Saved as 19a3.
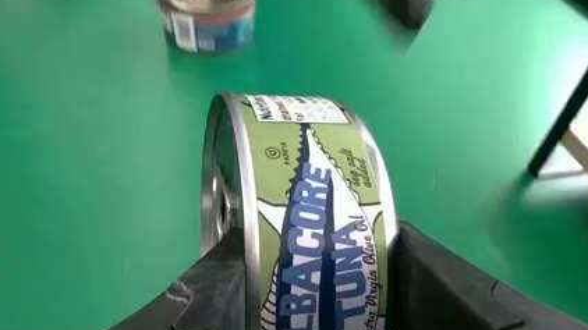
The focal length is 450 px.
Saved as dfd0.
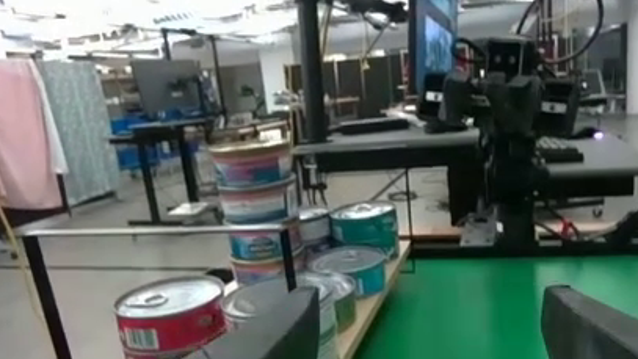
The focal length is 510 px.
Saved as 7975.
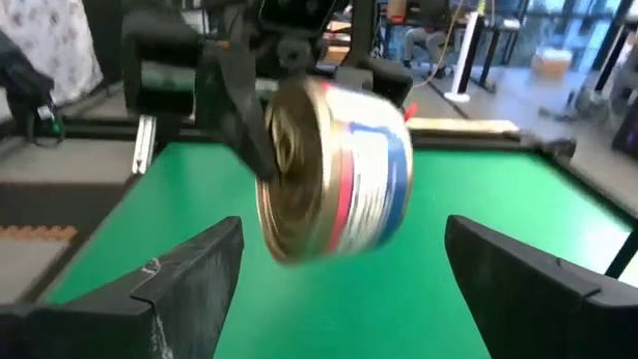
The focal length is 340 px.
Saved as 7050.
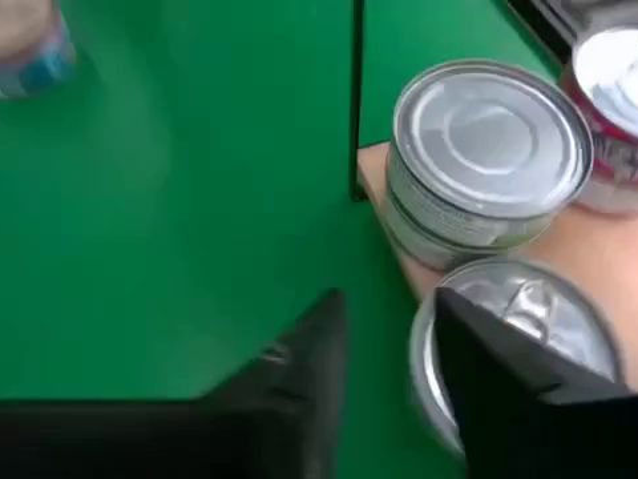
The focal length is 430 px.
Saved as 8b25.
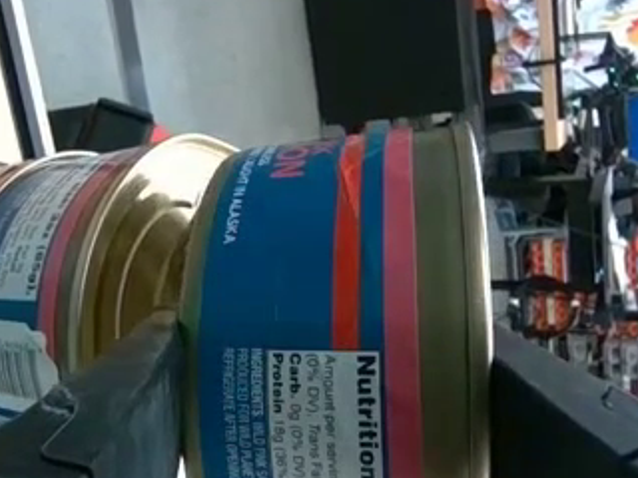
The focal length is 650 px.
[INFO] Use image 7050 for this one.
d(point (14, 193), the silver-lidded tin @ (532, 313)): 32.2cm
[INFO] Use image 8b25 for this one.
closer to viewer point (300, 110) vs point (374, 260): Point (374, 260)
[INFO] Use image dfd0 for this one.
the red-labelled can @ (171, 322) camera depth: 38.9cm
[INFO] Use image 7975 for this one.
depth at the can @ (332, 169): 12.5cm
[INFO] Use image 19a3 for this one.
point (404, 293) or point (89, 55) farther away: Point (89, 55)
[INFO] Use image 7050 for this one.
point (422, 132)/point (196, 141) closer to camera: Point (422, 132)
